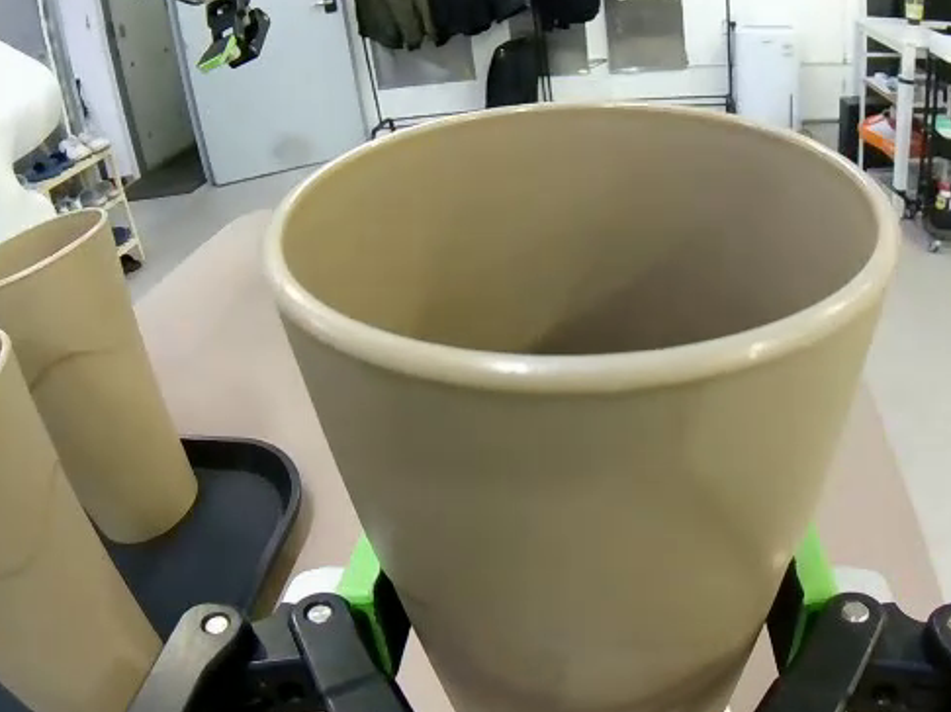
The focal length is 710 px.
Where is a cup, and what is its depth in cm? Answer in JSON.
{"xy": [580, 325], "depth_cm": 13.5}
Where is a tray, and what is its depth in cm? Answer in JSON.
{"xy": [214, 560], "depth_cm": 30.0}
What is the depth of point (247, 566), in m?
0.298
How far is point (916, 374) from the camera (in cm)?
174.9
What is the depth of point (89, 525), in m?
0.206
